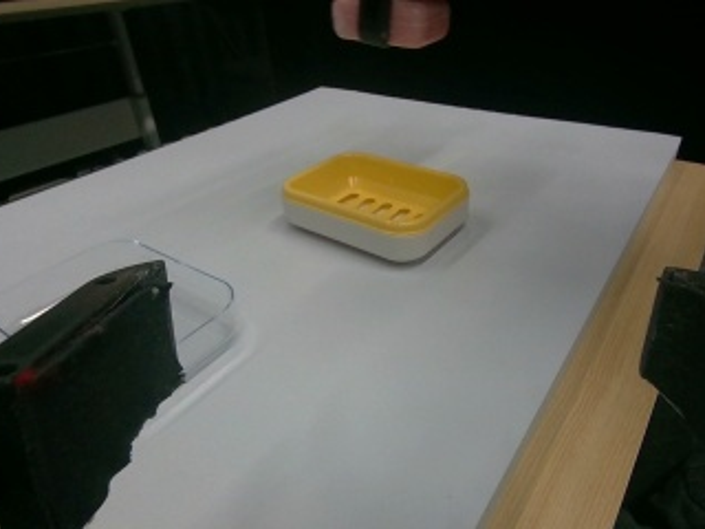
**What's the distance to point (29, 349) from the camera position?
(1) 235 millimetres
(2) 32 millimetres
(3) 120 millimetres
(4) 62 millimetres**
4

**What's the distance to point (232, 173) from the camera position?
(1) 807 millimetres
(2) 488 millimetres
(3) 295 millimetres**
2

**What's the distance to point (267, 505) from the camera position?
(1) 195 millimetres
(2) 102 millimetres
(3) 53 millimetres**
1

